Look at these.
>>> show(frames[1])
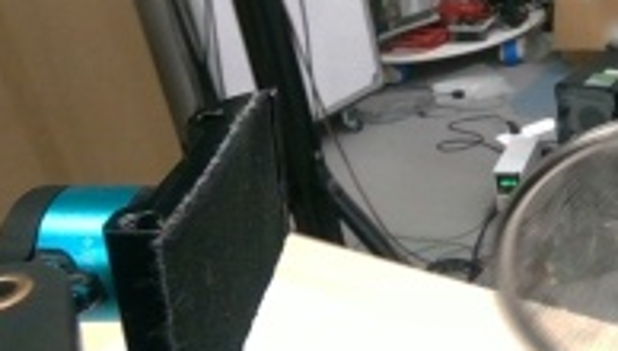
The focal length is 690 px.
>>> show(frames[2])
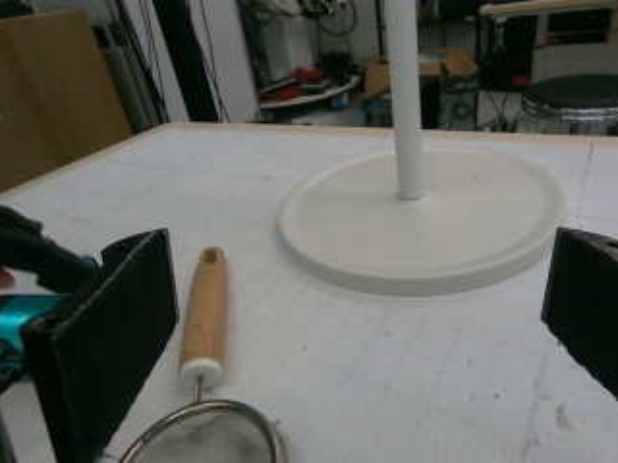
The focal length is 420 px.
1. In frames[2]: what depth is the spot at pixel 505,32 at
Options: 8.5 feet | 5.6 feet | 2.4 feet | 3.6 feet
8.5 feet
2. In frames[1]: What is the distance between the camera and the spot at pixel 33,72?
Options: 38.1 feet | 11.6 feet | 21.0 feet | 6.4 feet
6.4 feet
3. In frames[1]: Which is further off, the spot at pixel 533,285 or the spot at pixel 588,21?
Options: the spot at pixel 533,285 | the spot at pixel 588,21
the spot at pixel 588,21
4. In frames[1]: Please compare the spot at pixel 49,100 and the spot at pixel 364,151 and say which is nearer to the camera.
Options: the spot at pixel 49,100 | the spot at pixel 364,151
the spot at pixel 49,100
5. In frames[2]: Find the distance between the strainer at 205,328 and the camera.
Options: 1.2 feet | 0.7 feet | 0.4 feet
0.7 feet
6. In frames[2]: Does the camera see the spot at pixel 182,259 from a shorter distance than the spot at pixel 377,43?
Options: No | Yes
Yes
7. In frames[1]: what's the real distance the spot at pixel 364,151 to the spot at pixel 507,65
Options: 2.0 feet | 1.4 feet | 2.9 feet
2.9 feet
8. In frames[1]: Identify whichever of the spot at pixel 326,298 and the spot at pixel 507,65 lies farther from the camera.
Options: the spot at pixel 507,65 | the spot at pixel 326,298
the spot at pixel 507,65
